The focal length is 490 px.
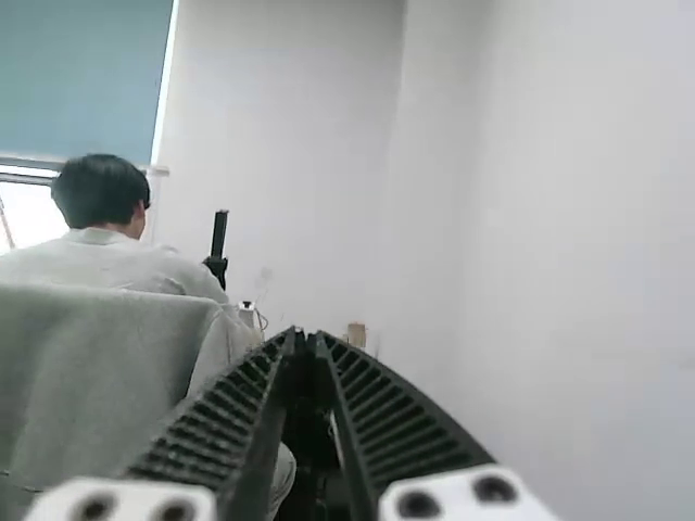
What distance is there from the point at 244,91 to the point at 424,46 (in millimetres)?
881

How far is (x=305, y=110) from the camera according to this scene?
7.968ft

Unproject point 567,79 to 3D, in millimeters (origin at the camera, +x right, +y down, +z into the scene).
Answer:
(554, -425, 1215)

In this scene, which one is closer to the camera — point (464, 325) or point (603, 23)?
point (603, 23)

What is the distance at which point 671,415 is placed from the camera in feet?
2.543

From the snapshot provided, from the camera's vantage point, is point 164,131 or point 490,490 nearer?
point 490,490

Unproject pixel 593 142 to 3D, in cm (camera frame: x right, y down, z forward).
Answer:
(55.3, -24.3, 108.8)

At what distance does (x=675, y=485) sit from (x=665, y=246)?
38.3cm

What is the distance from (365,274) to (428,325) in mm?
612

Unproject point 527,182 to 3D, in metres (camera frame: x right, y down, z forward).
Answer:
(0.494, -0.187, 1.316)

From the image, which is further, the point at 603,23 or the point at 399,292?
the point at 399,292

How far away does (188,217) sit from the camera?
2342 millimetres

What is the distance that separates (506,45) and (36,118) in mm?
2122

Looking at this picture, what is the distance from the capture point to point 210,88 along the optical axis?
2408 mm

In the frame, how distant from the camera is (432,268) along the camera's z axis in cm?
183.2

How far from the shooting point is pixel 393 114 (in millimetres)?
2452

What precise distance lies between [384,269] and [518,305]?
0.912 metres

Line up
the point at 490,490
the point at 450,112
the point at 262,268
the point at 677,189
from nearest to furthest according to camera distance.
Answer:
the point at 490,490 → the point at 677,189 → the point at 450,112 → the point at 262,268

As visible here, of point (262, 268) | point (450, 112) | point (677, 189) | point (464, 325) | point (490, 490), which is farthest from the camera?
point (262, 268)

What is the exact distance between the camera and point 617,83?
104.3cm

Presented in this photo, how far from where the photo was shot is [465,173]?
1.684 m

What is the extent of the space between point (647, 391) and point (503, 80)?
1.025 metres

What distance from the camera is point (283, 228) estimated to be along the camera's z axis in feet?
7.757
